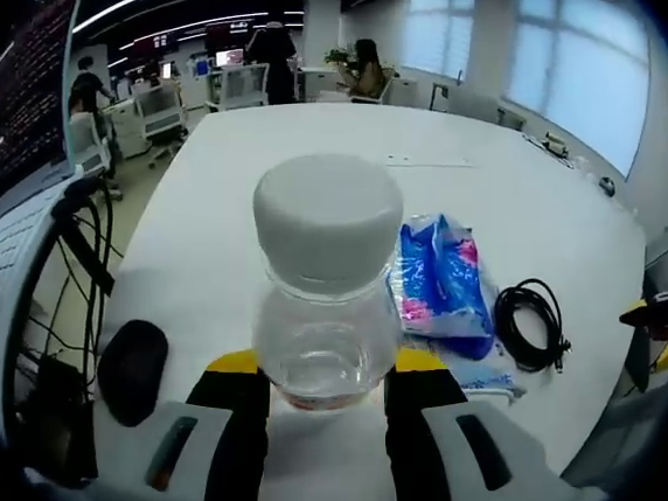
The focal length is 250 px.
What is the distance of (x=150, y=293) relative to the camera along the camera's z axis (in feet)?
0.691

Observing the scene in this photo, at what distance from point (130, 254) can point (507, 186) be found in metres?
0.730

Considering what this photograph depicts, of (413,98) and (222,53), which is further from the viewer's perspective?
(413,98)

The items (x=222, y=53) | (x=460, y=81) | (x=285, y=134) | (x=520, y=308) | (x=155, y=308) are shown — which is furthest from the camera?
(x=460, y=81)

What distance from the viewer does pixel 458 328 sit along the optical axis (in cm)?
17.7

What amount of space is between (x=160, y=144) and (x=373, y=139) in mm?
2785

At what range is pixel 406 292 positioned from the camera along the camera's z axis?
205 mm

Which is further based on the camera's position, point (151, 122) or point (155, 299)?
point (151, 122)

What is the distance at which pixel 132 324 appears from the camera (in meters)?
0.163

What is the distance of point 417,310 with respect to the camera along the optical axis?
0.627ft

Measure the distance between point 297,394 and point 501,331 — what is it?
0.224 metres

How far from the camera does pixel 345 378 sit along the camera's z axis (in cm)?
6.6

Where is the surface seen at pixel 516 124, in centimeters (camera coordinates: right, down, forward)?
(190.2, -127.2, 177.1)

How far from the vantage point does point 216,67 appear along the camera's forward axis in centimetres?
218.6

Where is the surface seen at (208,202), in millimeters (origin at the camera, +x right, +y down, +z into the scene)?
(-188, -71, 332)

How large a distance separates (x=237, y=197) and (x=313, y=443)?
0.326m

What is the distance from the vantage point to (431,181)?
1.392ft

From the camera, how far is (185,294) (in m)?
0.218

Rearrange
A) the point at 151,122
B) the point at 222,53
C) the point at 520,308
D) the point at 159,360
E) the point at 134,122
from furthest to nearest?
1. the point at 222,53
2. the point at 134,122
3. the point at 151,122
4. the point at 520,308
5. the point at 159,360

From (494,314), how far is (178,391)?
0.307m

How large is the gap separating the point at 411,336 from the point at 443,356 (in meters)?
0.035

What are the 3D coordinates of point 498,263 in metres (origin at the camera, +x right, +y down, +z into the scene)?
(0.221, 0.019, 0.280)

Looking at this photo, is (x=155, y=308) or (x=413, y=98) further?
(x=413, y=98)
